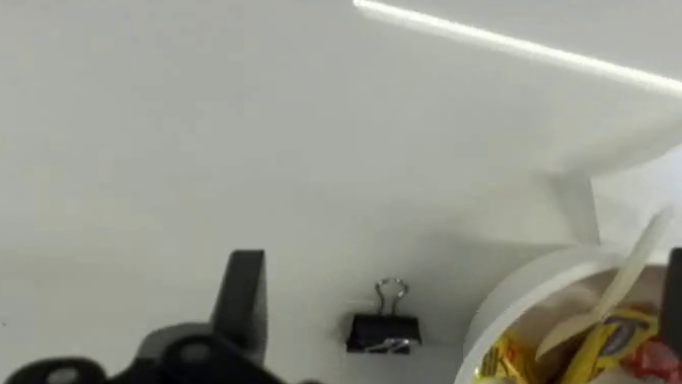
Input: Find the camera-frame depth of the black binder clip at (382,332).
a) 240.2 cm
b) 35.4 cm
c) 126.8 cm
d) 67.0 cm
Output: b) 35.4 cm
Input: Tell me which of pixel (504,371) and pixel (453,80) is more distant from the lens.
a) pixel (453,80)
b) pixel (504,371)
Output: b) pixel (504,371)
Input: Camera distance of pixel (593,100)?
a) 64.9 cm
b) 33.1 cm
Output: b) 33.1 cm
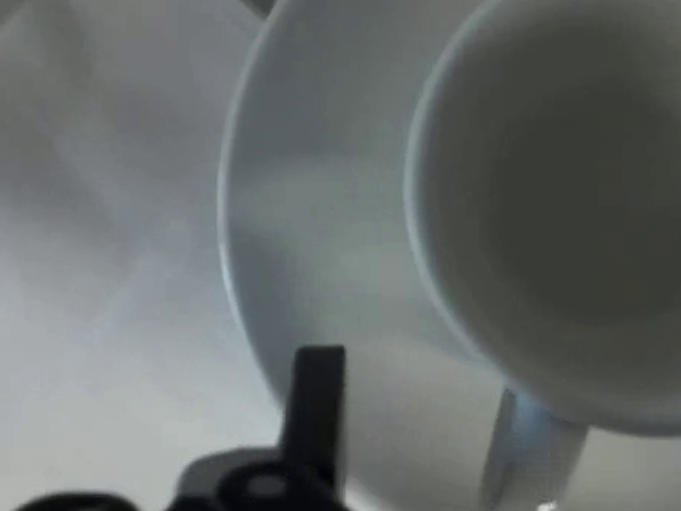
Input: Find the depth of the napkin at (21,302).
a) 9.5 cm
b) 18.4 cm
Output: b) 18.4 cm
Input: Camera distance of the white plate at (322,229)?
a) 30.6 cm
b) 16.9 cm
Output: b) 16.9 cm
